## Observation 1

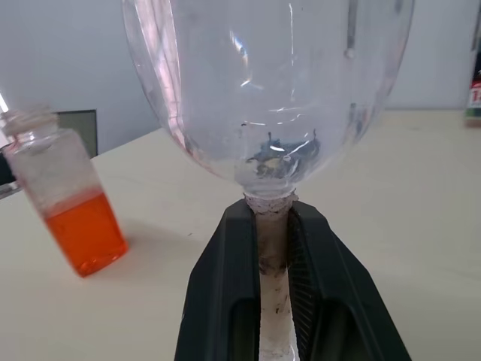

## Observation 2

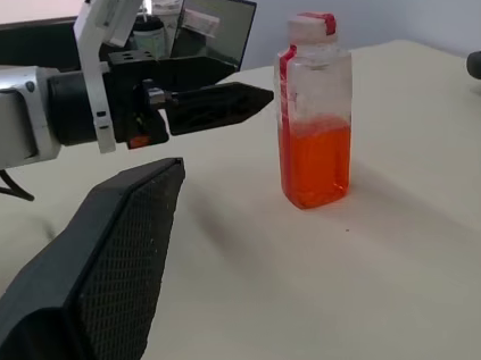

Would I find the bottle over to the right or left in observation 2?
right
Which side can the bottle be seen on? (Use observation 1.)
left
